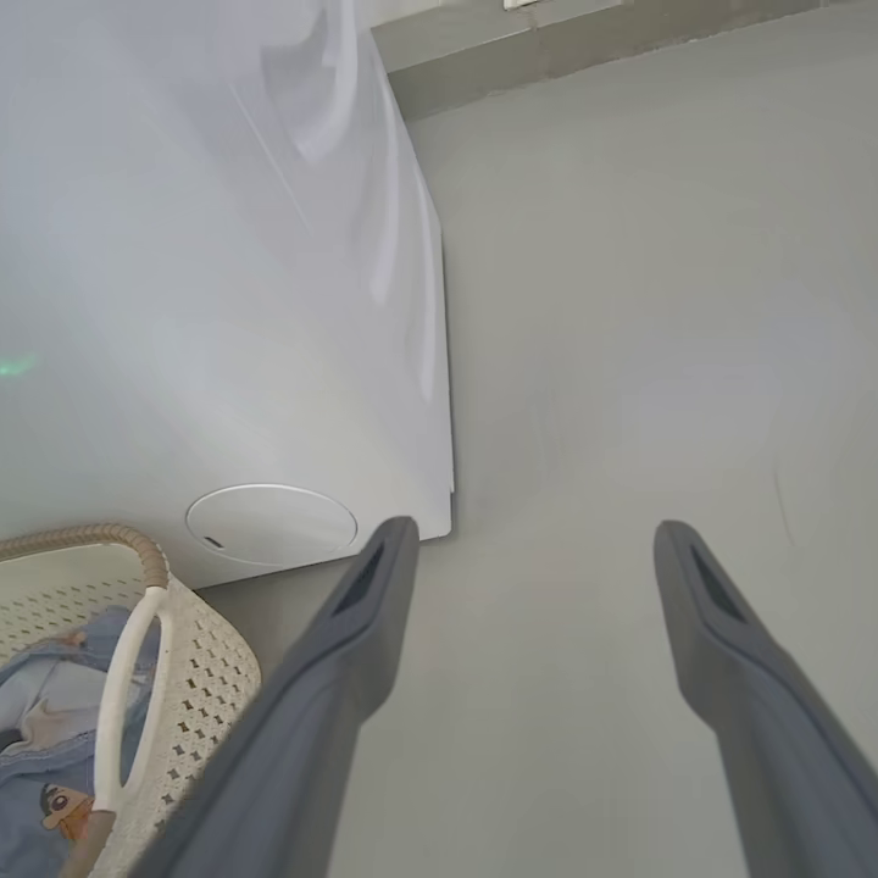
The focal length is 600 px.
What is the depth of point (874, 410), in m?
0.41
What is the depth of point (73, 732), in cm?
34.1
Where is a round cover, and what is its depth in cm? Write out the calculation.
Position in the image: (272, 526)
Edge pixels: (187, 528), (357, 528)
Size in the image = 357 - 187 = 170 px
Actual size ≈ 10.7 cm
Depth = focal length × actual size / size in the image = 600 × 10.7 / 170 = 37.8 cm
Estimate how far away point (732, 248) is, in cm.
54.3
